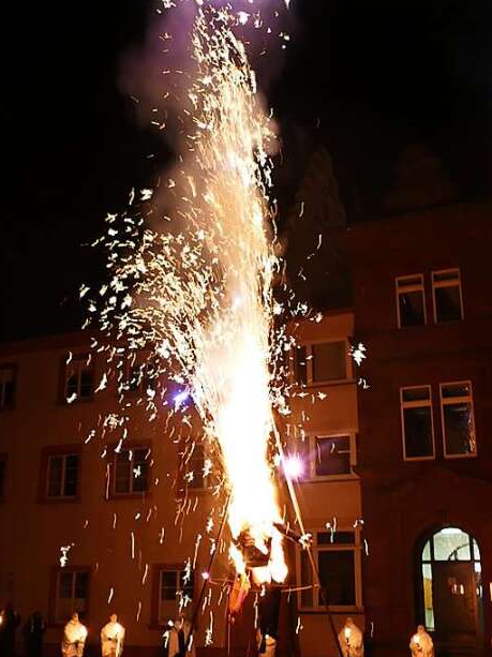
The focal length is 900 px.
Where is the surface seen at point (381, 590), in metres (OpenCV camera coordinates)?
(3.47, 6.75, 23.63)

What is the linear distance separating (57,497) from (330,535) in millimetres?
9457

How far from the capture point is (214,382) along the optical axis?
64.1 ft

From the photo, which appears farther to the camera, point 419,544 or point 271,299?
point 271,299

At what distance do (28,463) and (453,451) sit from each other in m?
14.3

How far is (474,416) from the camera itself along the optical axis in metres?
23.8

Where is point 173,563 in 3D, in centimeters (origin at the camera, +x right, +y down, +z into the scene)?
(-219, 703, 2696)

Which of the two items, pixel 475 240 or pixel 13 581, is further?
pixel 13 581

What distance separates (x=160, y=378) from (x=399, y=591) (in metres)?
10.1

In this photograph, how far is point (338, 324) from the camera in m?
26.7

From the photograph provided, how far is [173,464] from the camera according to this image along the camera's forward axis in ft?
91.0

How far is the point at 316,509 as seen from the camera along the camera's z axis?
84.3 feet

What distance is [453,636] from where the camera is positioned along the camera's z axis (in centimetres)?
2321

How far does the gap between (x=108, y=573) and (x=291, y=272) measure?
41.0 feet

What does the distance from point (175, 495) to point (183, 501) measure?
0.36 metres

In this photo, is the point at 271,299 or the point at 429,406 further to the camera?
the point at 271,299

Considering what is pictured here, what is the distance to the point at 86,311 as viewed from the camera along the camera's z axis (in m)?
31.4

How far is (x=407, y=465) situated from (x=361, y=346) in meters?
3.54

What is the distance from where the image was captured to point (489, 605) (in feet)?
73.7

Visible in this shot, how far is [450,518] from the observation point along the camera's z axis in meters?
23.3

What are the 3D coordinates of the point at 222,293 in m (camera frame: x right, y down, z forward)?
(-0.56, -0.83, 21.14)
